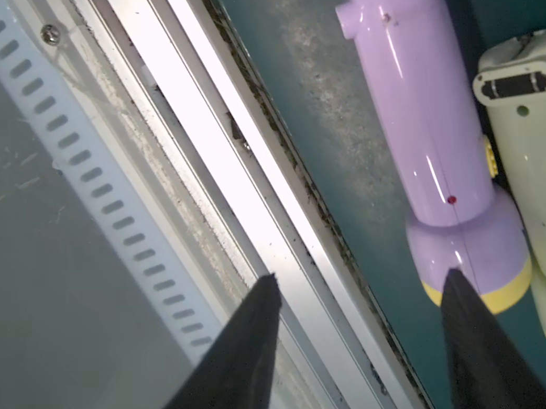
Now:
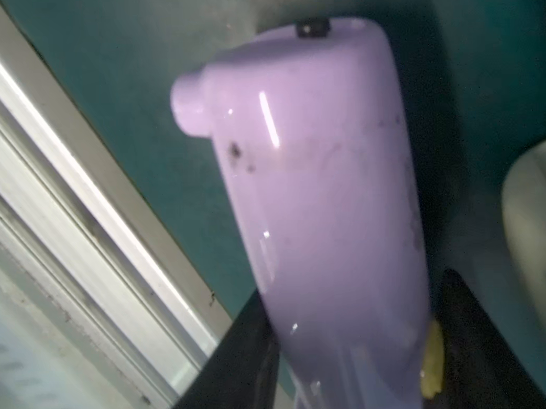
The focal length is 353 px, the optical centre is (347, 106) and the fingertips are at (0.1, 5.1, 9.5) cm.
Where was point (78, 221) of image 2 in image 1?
[224, 128]
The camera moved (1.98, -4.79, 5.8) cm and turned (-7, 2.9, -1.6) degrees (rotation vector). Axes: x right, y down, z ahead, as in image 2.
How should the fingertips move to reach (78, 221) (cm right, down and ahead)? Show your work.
Match in image 1: (224, 128)
Lens distortion: small
Without the rotation = (224, 128) rotated by (7, -2.9, 1.6) degrees = (204, 81)
Parallax in y = 81 − 221 = -140 px
Pixels from centre = 81 − 106 = -25 px
Depth = (focal length × move down − pixels from centre × move ahead) ÷ parallax = (353 × (-4.79) − (-25) × 5.8) ÷ (-140) = (-1690.87 − (-145)) ÷ (-140) = -1545.87 ÷ (-140) = 11.0 cm
Right of the camera ≈ -8.4 cm
Down from the camera ≈ 3.4 cm
From the fingertips = (right, down, depth) − fingertips = (-8.4, 3.4, 11.0) − (0.1, 5.1, 9.5) = (-8.5, -1.7, 1.5) cm
Would closing now pinch that exact spot? no
